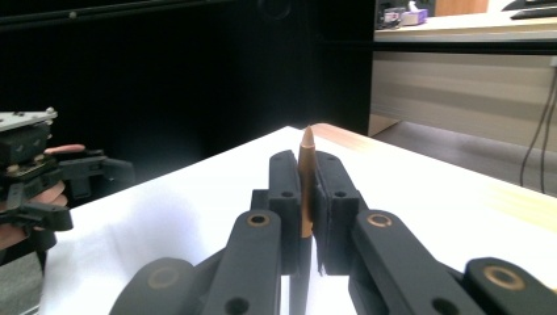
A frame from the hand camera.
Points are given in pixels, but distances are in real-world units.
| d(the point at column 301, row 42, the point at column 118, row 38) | 84 cm |
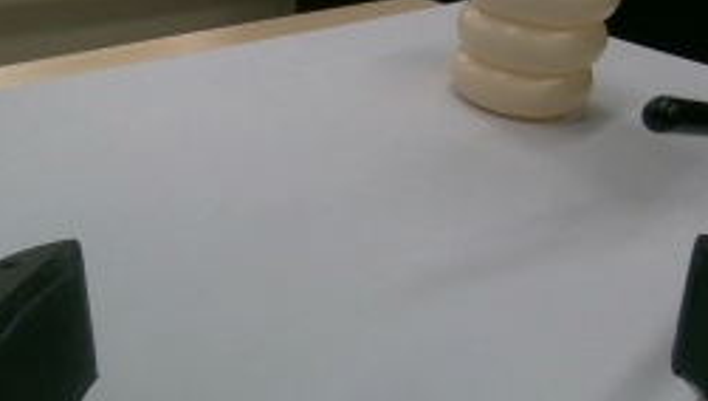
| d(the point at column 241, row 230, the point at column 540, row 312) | 14 cm |
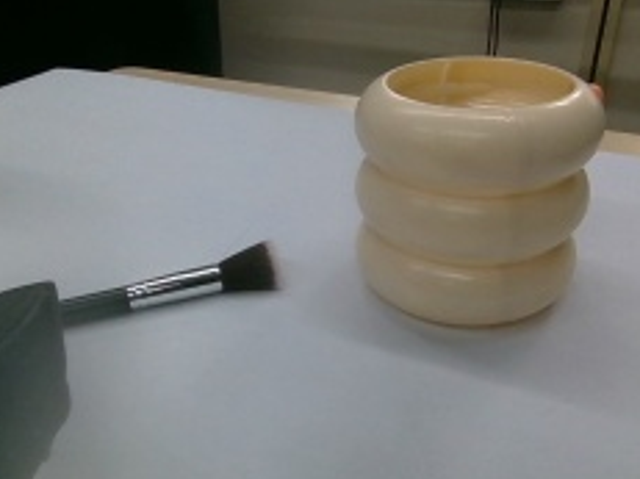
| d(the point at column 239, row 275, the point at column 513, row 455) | 15 cm |
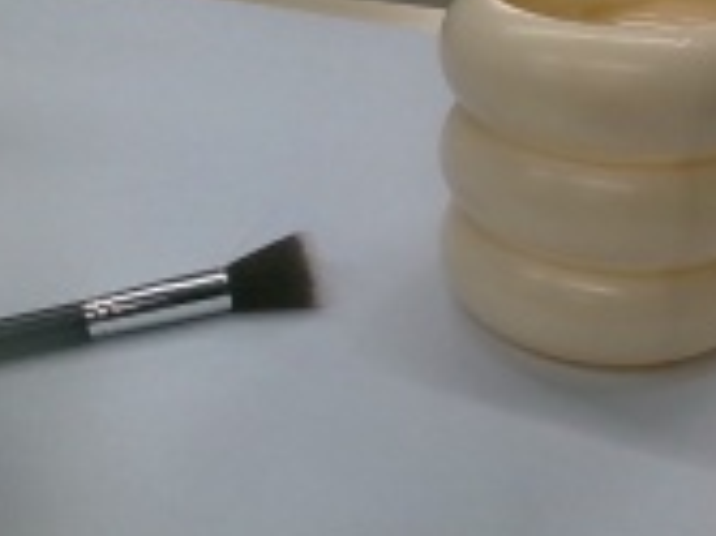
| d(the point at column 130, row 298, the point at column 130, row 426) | 5 cm |
